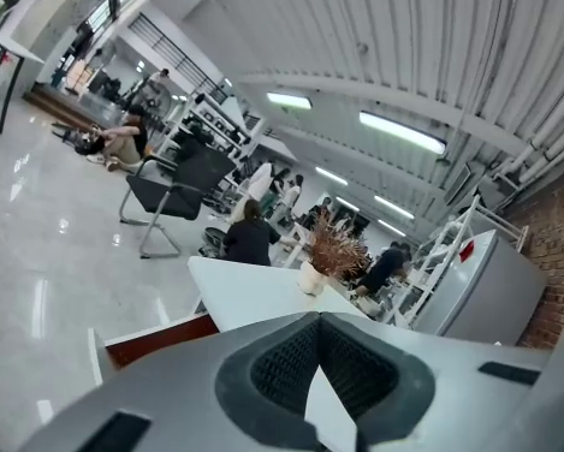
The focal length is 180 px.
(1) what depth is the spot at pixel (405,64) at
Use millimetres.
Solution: It's 1296 millimetres away.
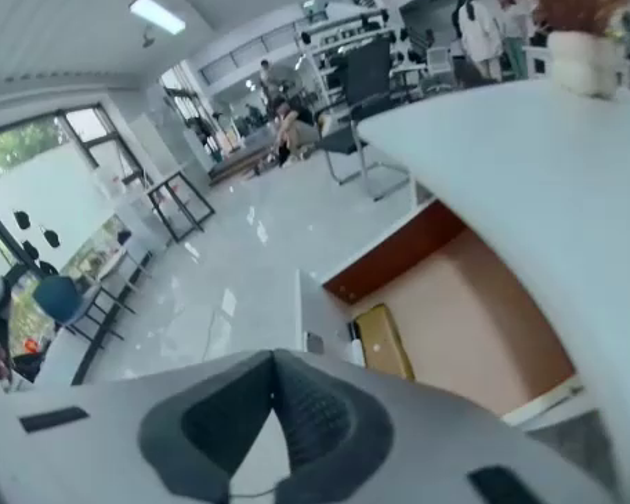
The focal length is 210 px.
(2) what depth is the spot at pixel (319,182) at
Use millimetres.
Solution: It's 2065 millimetres away.
